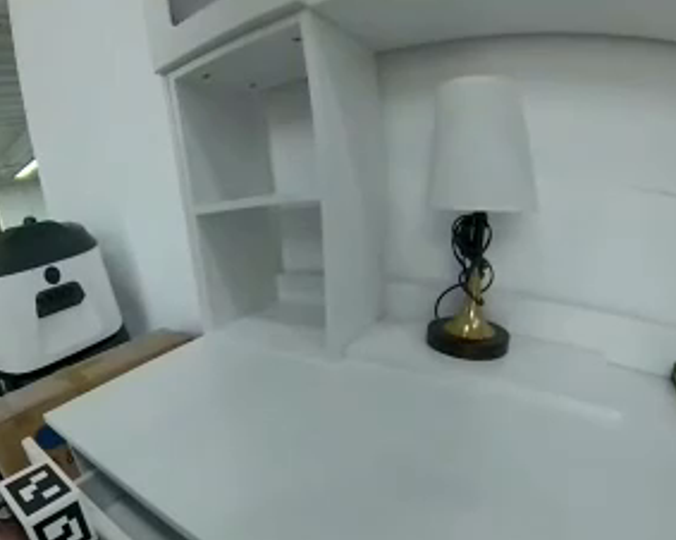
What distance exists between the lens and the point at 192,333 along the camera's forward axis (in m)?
1.085

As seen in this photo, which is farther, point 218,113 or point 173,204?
point 173,204

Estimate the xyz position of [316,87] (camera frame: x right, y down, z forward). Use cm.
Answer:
(-1.8, -24.2, 49.0)

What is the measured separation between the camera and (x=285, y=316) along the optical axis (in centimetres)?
75.3

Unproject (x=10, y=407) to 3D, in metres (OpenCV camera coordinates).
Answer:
(-0.695, 0.260, 0.525)

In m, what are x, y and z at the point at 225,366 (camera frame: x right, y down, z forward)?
(-0.176, 0.151, 0.545)

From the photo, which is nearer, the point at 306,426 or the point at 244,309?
the point at 306,426

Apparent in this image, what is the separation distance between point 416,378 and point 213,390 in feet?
0.948

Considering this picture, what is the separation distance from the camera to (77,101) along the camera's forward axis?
1.113m

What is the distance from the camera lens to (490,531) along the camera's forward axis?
9.97 inches

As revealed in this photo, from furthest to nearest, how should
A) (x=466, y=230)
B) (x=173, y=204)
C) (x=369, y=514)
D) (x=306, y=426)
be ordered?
1. (x=173, y=204)
2. (x=466, y=230)
3. (x=306, y=426)
4. (x=369, y=514)

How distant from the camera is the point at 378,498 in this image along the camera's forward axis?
28.6 centimetres

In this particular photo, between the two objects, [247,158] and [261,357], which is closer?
[261,357]

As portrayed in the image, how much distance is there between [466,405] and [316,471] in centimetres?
22.2

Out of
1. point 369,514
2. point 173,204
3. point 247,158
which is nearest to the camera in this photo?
point 369,514

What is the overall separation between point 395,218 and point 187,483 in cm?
59.6

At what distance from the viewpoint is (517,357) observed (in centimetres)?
56.0

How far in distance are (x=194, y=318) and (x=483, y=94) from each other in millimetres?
934

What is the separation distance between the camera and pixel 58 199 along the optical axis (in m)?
1.342

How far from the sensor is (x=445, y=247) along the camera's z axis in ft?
2.308

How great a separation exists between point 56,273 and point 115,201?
0.379 meters

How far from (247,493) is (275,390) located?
7.74 inches

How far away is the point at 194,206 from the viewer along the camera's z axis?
24.80 inches
